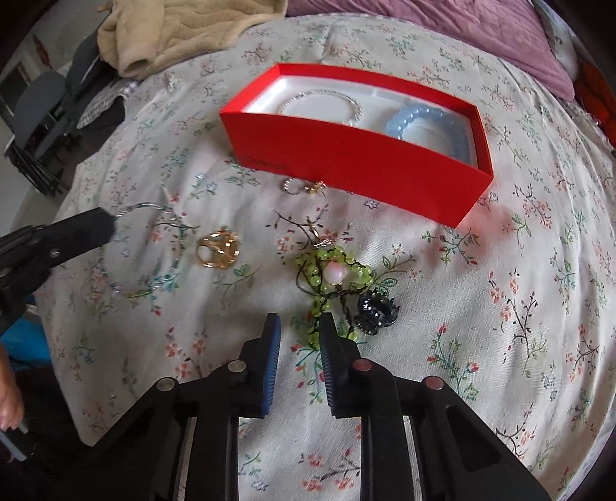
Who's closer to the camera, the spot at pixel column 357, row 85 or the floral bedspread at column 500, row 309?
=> floral bedspread at column 500, row 309
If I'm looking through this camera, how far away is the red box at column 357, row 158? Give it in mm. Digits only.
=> 133
